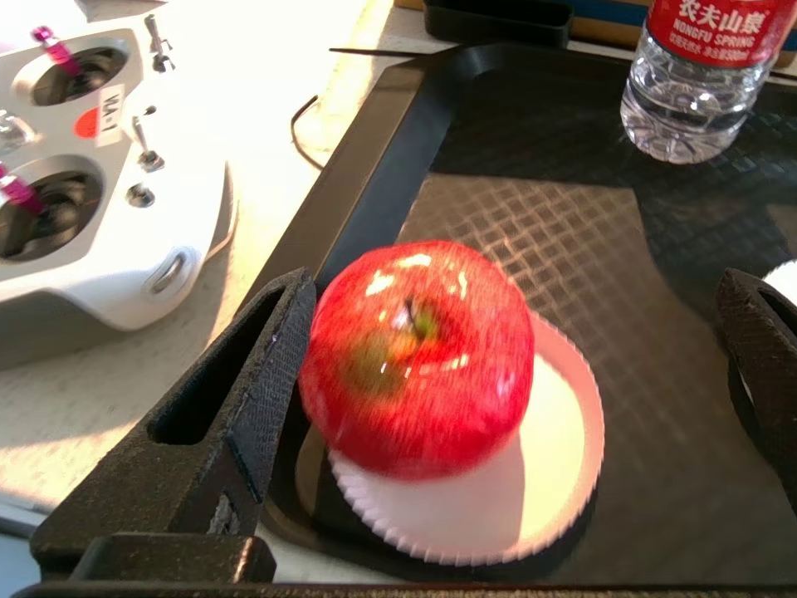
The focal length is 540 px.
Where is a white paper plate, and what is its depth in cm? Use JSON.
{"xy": [539, 464], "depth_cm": 20.1}
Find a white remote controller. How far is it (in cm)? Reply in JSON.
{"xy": [65, 165], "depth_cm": 23.8}
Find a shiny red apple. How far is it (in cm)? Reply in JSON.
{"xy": [416, 357], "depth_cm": 15.3}
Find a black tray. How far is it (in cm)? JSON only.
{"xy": [605, 208], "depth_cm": 28.4}
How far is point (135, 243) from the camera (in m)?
0.214
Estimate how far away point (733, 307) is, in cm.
11.5
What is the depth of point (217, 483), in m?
0.074
